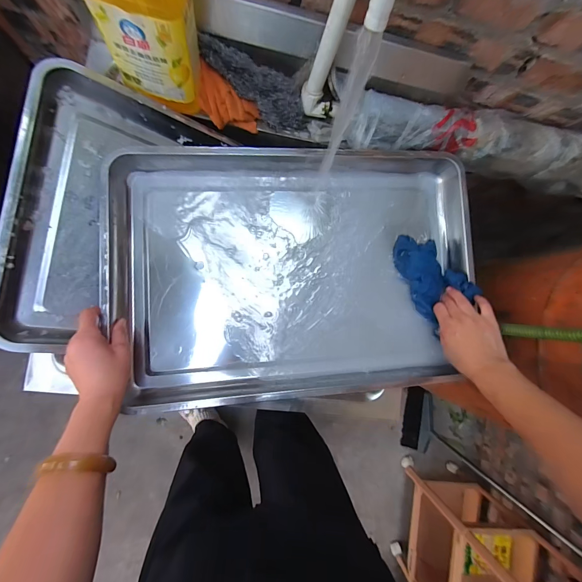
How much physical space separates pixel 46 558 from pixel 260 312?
0.354 metres

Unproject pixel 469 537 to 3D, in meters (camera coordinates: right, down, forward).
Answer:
(0.522, 0.722, 0.892)

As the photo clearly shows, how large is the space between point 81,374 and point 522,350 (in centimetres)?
64.6

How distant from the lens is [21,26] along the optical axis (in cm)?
53.7

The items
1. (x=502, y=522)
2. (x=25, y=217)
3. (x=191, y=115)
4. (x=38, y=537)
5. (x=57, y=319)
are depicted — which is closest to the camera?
(x=38, y=537)

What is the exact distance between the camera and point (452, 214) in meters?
0.546

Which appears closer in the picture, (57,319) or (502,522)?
(57,319)

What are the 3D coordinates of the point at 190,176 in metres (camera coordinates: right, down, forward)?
(-0.166, -0.188, 0.503)

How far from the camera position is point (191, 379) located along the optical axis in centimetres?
48.5

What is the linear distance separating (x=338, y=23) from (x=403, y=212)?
0.957 feet

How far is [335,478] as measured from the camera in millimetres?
721

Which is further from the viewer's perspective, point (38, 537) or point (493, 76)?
point (493, 76)

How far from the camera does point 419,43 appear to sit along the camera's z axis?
457mm

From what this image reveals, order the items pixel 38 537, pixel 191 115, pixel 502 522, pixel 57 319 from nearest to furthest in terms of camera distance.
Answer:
pixel 38 537 < pixel 57 319 < pixel 191 115 < pixel 502 522

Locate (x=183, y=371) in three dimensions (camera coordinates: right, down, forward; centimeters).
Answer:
(-17.0, 12.8, 48.4)

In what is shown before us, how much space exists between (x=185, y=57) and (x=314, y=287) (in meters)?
0.368

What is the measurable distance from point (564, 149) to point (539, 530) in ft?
3.602

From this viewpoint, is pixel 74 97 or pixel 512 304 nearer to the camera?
pixel 74 97

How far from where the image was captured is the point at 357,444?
1244 millimetres

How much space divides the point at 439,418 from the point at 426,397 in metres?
0.216

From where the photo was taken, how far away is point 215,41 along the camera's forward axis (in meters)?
0.437

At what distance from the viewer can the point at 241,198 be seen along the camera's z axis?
51.3cm

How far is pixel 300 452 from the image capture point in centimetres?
76.4
